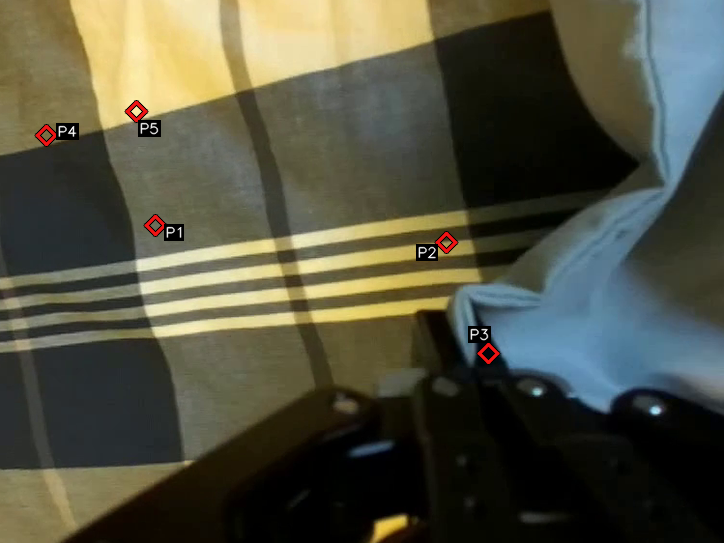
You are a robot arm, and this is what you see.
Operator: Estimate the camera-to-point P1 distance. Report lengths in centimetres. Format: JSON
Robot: {"answer_cm": 32}
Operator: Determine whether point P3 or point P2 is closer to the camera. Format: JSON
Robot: {"answer": "point P3"}
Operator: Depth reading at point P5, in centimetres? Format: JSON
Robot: {"answer_cm": 31}
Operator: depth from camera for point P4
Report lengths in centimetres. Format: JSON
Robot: {"answer_cm": 33}
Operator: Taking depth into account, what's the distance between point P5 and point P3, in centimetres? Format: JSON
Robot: {"answer_cm": 22}
